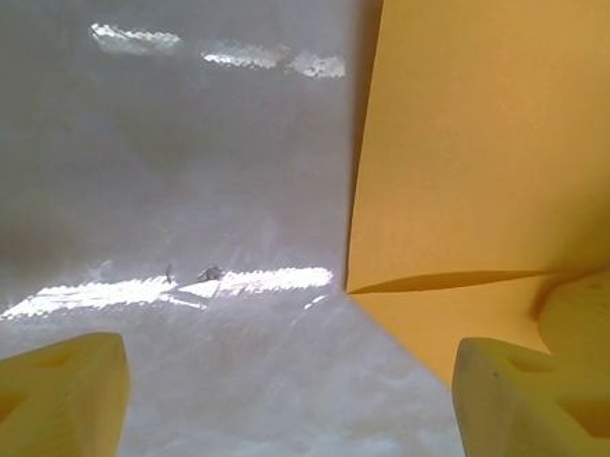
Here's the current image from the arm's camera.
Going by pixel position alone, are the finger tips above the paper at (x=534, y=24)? No.
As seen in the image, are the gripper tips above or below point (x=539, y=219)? The gripper tips appear below point (x=539, y=219) in the image.
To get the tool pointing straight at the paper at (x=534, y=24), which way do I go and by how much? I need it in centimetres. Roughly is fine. Slide 6cm right and 4cm up.
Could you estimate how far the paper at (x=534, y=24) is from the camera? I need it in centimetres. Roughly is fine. Maybe 14cm.
